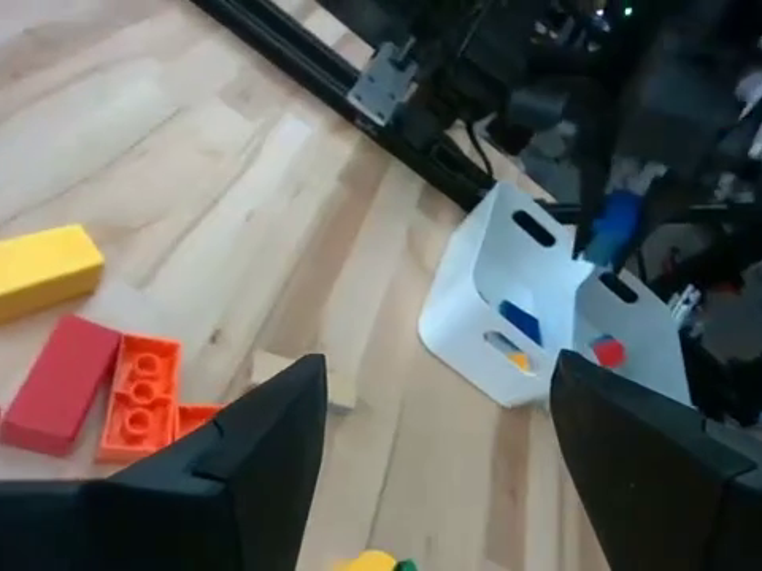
The red block @ (72, 370) sits toward which compass direction, west or east, if this photo was taken with the camera level and looking south?
east
If the photo were mistakenly rotated 180 degrees and then flipped left-to-right, which side of centre would the red block @ (72, 370) be on, left or right?
left
